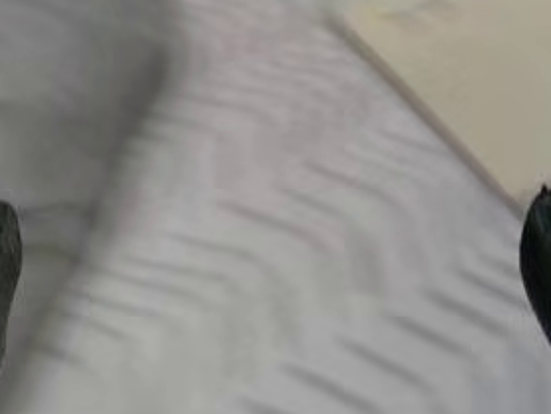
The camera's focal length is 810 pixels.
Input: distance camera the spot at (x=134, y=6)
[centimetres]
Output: Somewhere near 32.4 cm.
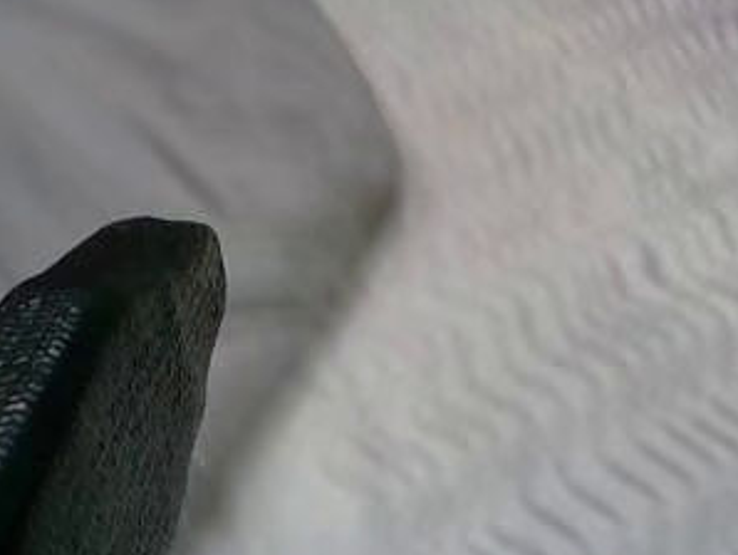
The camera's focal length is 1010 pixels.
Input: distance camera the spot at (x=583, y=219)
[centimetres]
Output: Somewhere near 58.0 cm.
